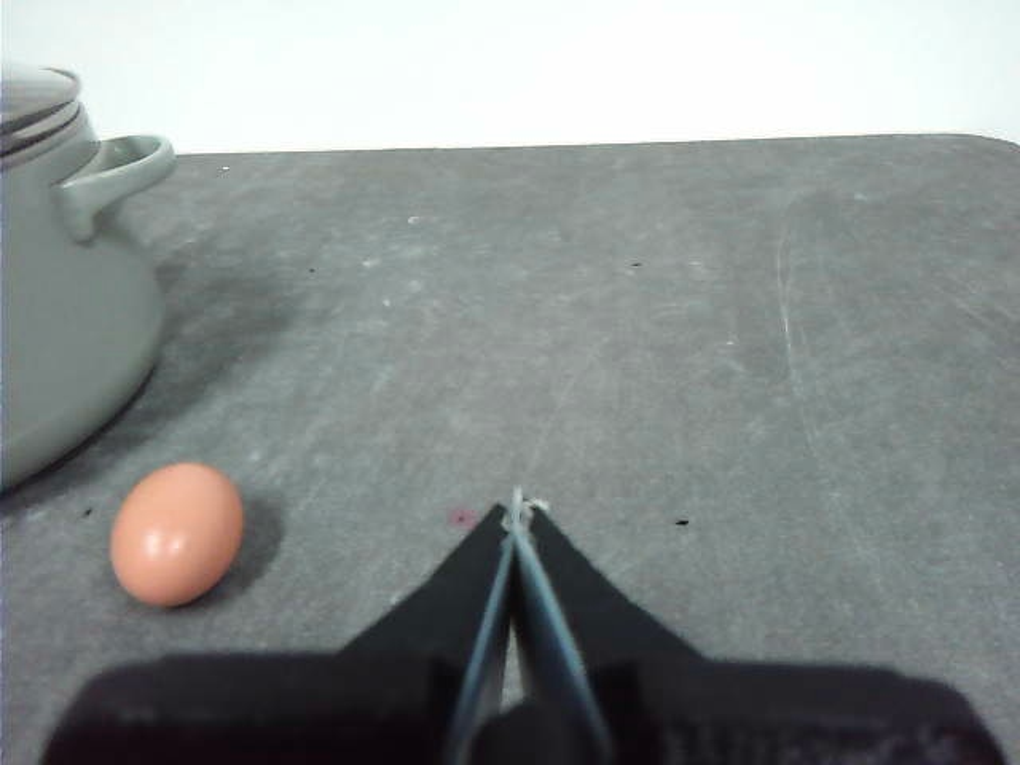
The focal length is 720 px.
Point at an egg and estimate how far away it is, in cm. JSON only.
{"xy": [176, 533], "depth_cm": 24.7}
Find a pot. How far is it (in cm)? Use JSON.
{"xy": [64, 303], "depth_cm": 29.8}
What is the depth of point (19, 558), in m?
0.28
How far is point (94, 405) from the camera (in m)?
0.32
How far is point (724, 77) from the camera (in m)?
0.69
